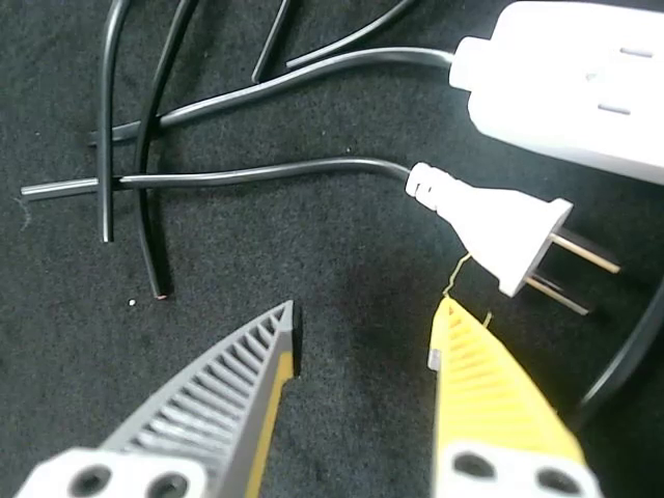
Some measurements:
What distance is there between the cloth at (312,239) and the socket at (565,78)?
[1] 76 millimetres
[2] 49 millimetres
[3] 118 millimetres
1

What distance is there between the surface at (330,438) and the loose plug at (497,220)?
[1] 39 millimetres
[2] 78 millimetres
2

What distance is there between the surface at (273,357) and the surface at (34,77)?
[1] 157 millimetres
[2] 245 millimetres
1

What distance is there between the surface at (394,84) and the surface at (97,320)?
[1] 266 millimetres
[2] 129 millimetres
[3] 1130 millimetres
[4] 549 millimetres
2

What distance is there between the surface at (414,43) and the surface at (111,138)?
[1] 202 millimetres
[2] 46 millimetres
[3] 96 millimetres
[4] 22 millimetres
3

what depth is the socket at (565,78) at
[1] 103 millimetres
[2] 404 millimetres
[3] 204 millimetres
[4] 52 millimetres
1

